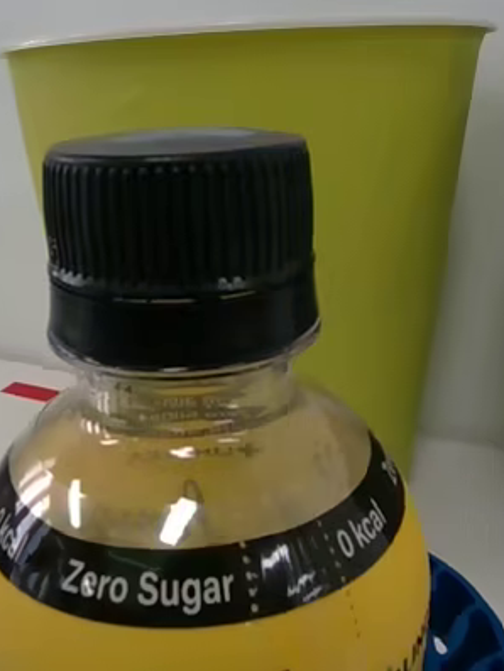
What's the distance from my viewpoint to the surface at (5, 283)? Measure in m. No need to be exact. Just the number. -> 0.51
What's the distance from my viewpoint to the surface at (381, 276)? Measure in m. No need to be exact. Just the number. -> 0.25
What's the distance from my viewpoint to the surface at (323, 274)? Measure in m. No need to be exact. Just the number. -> 0.24
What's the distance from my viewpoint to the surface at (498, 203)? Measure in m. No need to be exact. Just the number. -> 0.36
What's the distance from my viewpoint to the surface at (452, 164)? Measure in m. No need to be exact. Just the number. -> 0.26
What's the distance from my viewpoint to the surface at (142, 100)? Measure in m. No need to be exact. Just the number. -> 0.21
